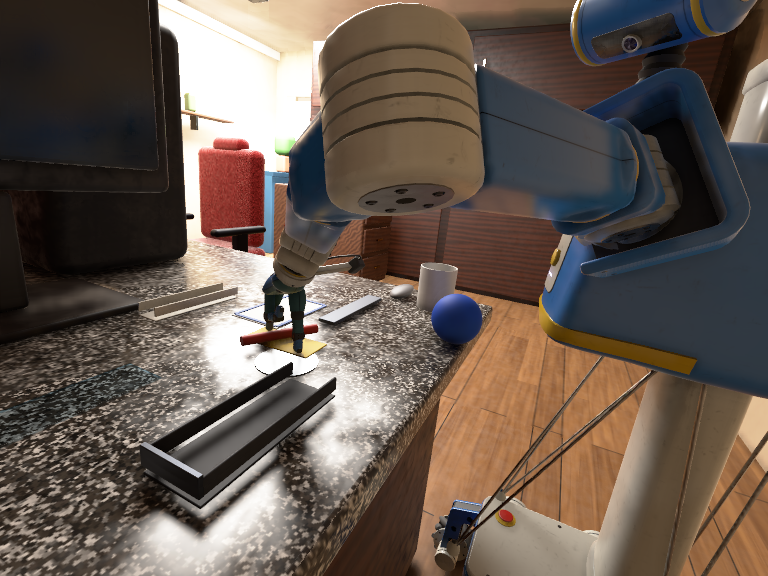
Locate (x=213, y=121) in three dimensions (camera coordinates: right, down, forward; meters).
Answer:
(-2.123, -2.073, 4.686)

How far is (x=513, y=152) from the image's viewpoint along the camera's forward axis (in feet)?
0.776

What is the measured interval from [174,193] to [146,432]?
2.835ft

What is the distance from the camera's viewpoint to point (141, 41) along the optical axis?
73.5cm

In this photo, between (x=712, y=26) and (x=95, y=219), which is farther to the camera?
(x=95, y=219)

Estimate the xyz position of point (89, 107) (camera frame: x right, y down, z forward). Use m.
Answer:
(-0.533, -0.327, 0.681)

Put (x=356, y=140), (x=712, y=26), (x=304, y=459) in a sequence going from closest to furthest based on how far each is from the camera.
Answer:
1. (x=356, y=140)
2. (x=304, y=459)
3. (x=712, y=26)

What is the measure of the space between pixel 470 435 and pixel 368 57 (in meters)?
1.772

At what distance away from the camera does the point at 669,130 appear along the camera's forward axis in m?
0.441

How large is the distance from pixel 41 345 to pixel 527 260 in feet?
12.358

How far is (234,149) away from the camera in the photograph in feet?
7.176

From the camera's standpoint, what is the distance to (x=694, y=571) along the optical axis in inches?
46.38

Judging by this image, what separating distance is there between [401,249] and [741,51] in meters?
3.383

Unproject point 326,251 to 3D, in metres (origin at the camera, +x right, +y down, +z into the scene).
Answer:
(-0.071, -0.045, 0.463)

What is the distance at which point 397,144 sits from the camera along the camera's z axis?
7.30 inches

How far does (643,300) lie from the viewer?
496 mm

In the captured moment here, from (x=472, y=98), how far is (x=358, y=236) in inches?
136.74

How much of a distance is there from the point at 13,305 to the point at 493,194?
32.43 inches

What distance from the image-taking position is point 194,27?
4.232 m

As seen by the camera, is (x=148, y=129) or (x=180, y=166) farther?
(x=180, y=166)

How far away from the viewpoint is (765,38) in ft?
8.883

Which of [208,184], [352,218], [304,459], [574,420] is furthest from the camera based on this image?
[208,184]

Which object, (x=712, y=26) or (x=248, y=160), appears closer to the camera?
(x=712, y=26)
